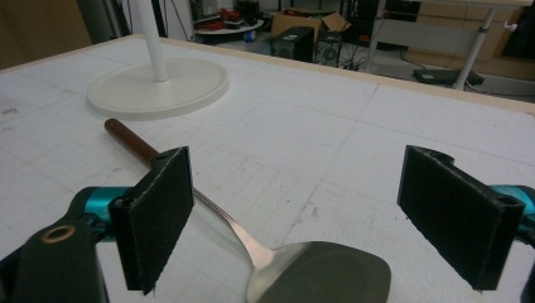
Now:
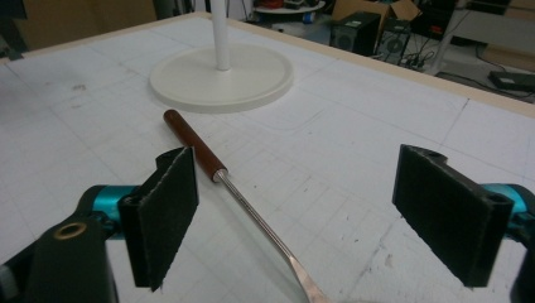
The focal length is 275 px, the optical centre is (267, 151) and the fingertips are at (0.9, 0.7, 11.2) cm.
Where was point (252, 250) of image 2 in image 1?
[197, 223]
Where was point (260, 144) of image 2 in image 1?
[200, 139]
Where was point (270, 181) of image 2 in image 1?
[211, 167]
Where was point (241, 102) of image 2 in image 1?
[180, 106]
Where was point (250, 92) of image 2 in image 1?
[188, 97]
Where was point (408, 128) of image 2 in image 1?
[330, 111]
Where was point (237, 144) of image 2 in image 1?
[179, 142]
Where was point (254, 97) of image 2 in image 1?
[192, 101]
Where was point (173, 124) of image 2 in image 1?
[115, 131]
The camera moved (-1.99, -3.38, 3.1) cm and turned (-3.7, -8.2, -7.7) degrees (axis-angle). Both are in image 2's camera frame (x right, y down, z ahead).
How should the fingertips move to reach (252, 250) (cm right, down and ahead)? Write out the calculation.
Same point in image 1: (197, 223)
Lens distortion: small
Corrected for the turn = (197, 223) rotated by (3.7, 8.2, 7.7) degrees = (231, 196)
Disparity in y = 196 − 250 = -54 px
Pixels from centre = 196 − 151 = 45 px
Depth = (focal length × move down − pixels from centre × move ahead) / disparity = (275 × (-3.38) − 45 × 3.1) / (-54) = (-929.5 − 139.5) / (-54) = -1069 / (-54) = 19.8 cm
Right of the camera = (x − centre x) × depth / focal length = (252 − 267) × 19.8 / 275 = -1.1 cm
Down from the camera = (y − centre y) × depth / focal length = (250 − 151) × 19.8 / 275 = 7.1 cm
From the fingertips = (right, down, depth) − fingertips = (-1.1, 7.1, 19.8) − (0.9, 0.7, 11.2) = (-2.0, 6.4, 8.6) cm
Between the fingers? no
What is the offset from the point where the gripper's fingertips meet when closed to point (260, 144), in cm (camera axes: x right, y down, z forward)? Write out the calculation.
Same point in image 1: (200, 139)
Lens distortion: small
Corrected for the turn = (200, 139) rotated by (3.7, 8.2, 7.7) degrees = (244, 116)
Disparity in y = 116 − 144 = -28 px
Pixels from centre = 116 − 151 = -35 px
Depth = (focal length × move down − pixels from centre × move ahead) / disparity = (275 × (-3.38) − (-35) × 3.1) / (-28) = (-929.5 − (-108.5)) / (-28) = -821 / (-28) = 29.3 cm
Right of the camera = (x − centre x) × depth / focal length = (260 − 267) × 29.3 / 275 = -0.7 cm
Down from the camera = (y − centre y) × depth / focal length = (144 − 151) × 29.3 / 275 = -0.7 cm
From the fingertips = (right, down, depth) − fingertips = (-0.7, -0.7, 29.3) − (0.9, 0.7, 11.2) = (-1.6, -1.4, 18.1) cm
Between the fingers? no
